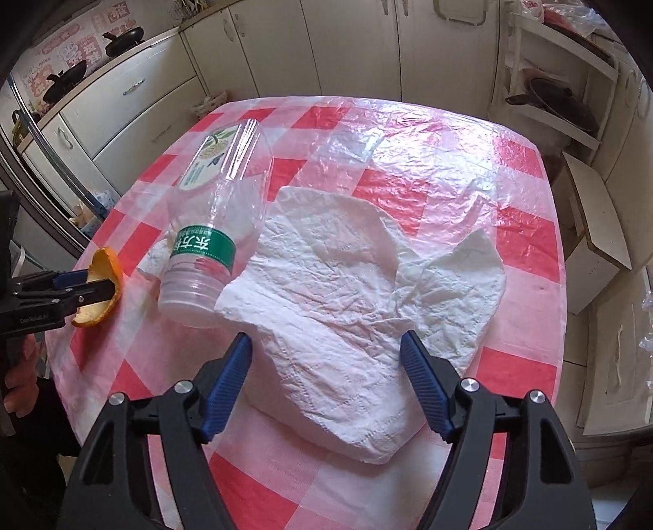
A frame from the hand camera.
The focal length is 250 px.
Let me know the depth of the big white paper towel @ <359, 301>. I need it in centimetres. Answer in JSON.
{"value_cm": 12.9}

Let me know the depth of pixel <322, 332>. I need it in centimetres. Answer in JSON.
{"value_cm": 12.1}

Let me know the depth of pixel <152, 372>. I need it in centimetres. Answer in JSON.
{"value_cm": 13.4}

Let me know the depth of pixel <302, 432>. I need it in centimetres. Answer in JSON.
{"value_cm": 10.4}

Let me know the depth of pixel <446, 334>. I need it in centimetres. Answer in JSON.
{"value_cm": 10.9}

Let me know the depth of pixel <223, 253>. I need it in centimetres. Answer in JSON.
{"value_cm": 13.0}

